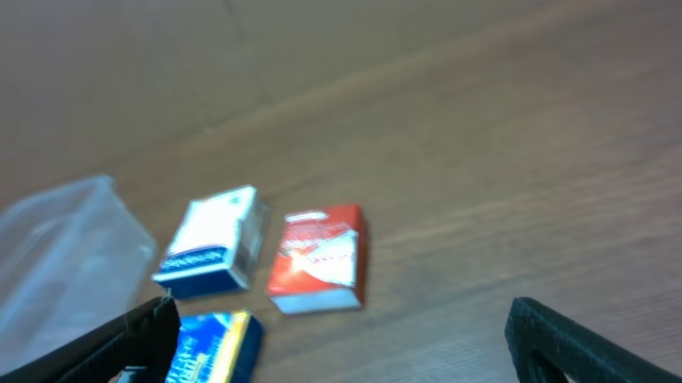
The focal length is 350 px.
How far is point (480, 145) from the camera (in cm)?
35.4
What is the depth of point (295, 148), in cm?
46.7
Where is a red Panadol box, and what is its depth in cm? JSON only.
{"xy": [315, 283], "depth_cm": 25.8}
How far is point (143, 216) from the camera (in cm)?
46.6
